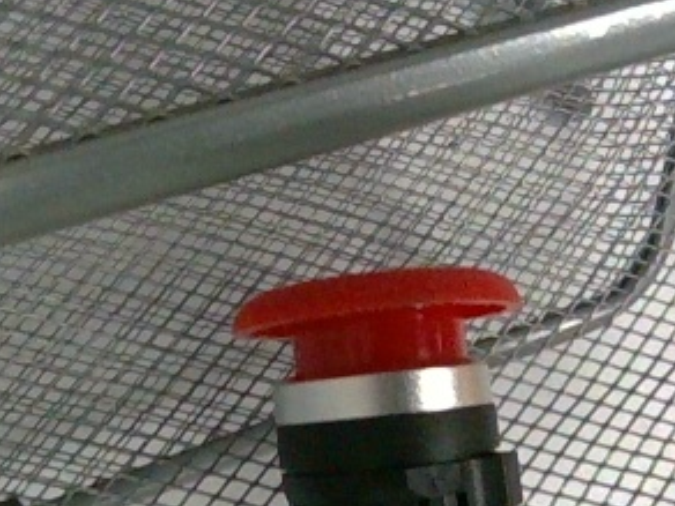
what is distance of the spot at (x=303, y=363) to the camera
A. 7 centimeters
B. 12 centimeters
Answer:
B.
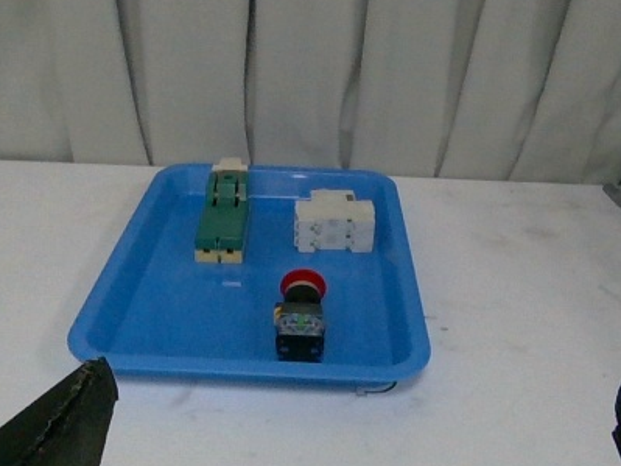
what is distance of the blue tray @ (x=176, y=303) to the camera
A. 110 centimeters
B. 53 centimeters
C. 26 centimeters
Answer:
B.
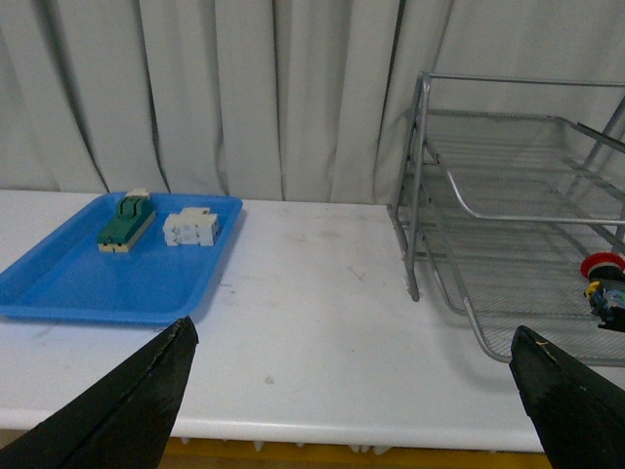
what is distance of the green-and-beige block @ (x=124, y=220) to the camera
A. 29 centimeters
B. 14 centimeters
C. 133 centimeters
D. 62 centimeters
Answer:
D.
